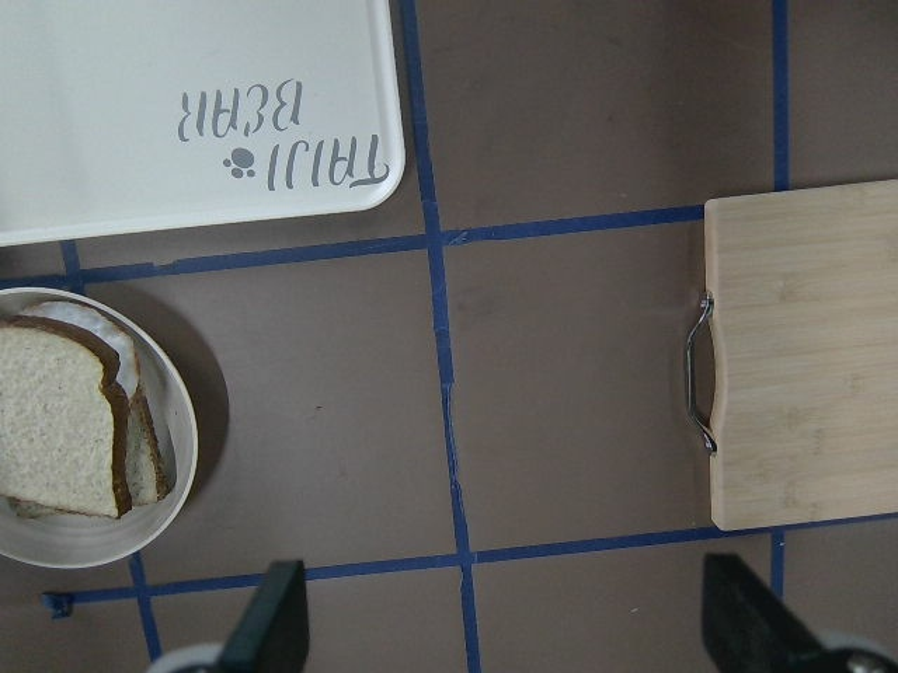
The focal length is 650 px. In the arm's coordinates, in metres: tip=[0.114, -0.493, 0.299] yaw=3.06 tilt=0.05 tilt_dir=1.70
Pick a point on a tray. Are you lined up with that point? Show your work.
Tray: pixel (155, 115)
Where the gripper would land: (465, 358)
Gap right in the image ≈ -0.197 m
Gap up in the image ≈ 0.164 m
Image right, in the arm's axes = (cos(yaw), sin(yaw)) = (cos(3.06), sin(3.06)) = (-0.997, 0.082)
Image up, in the arm's axes = (-sin(yaw), cos(yaw)) = (-0.082, -0.997)
Move = gap right * image right + gap up * image up = -0.197 * (-0.997, 0.082) + 0.164 * (-0.082, -0.997) = (0.183, -0.180) m
New position = tip + move = (0.114, -0.493) + (0.183, -0.180) = (0.297, -0.673) m
Length of the move = sqrt(0.183^2 + (-0.180)^2) = 0.257 m
Lined up (within 0.02 m)? 0.257 >= 0.02, so no
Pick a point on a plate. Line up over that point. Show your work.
Plate: pixel (63, 540)
Where the gripper would land: (465, 358)
Gap right in the image ≈ -0.291 m
Gap up in the image ≈ -0.126 m
Image right, in the arm's axes = (cos(yaw), sin(yaw)) = (cos(3.06), sin(3.06)) = (-0.997, 0.082)
Image up, in the arm's axes = (-sin(yaw), cos(yaw)) = (-0.082, -0.997)
Move = gap right * image right + gap up * image up = -0.291 * (-0.997, 0.082) + (-0.126) * (-0.082, -0.997) = (0.300, 0.102) m
New position = tip + move = (0.114, -0.493) + (0.300, 0.102) = (0.414, -0.391) m
Length of the move = sqrt(0.300^2 + 0.102^2) = 0.317 m
Already lined up (within 0.02 m)? 0.317 >= 0.02, so no
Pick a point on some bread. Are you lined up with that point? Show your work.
Bread: pixel (63, 403)
Where the gripper would land: (465, 358)
Gap right in the image ≈ -0.256 m
Gap up in the image ≈ -0.016 m
Image right, in the arm's axes = (cos(yaw), sin(yaw)) = (cos(3.06), sin(3.06)) = (-0.997, 0.082)
Image up, in the arm's axes = (-sin(yaw), cos(yaw)) = (-0.082, -0.997)
Move = gap right * image right + gap up * image up = -0.256 * (-0.997, 0.082) + (-0.016) * (-0.082, -0.997) = (0.257, -0.005) m
New position = tip + move = (0.114, -0.493) + (0.257, -0.005) = (0.371, -0.498) m
Length of the move = sqrt(0.257^2 + (-0.005)^2) = 0.257 m
Lined up (within 0.02 m)? 0.257 >= 0.02, so no
